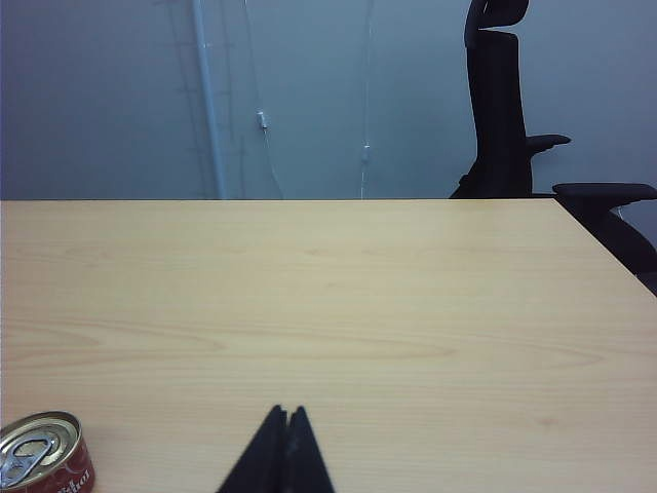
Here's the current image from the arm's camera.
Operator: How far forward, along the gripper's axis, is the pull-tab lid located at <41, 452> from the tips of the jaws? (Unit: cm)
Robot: The approach-axis offset between the TCP and the pull-tab lid located at <41, 452> is 9.5 centimetres.
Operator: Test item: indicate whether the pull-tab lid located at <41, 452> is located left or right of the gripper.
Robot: To bring the tool in line with the pull-tab lid located at <41, 452>, nudge it left.
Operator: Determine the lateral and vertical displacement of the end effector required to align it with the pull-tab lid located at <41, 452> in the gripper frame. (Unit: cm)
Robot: The alignment correction needed for the pull-tab lid located at <41, 452> in the end effector's frame is 15.5 centimetres to the left and 15.1 centimetres down.
